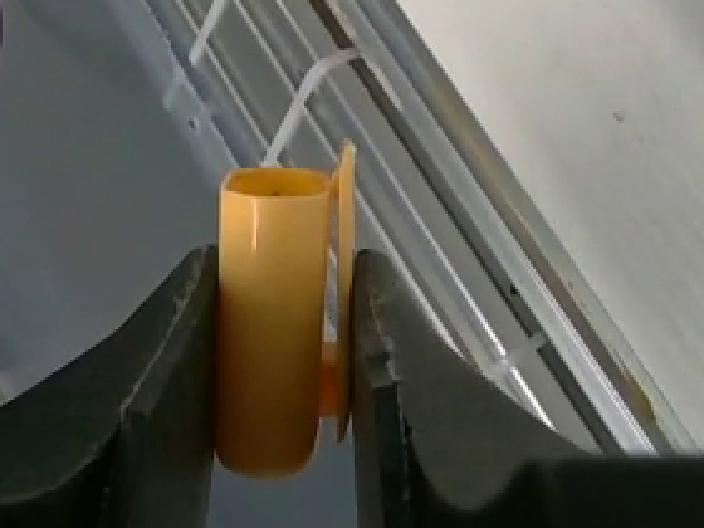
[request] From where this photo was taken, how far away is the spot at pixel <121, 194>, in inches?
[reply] Close to 17.4 inches.
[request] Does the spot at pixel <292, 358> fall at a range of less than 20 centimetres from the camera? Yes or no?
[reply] Yes
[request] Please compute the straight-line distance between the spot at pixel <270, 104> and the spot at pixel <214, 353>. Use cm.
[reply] roughly 20.1 centimetres
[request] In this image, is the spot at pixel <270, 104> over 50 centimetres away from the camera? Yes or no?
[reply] No
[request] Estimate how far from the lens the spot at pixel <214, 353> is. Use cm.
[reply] The spot at pixel <214, 353> sits about 13.2 centimetres away.
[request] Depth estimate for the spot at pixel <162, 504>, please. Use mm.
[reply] 99 millimetres, roughly.
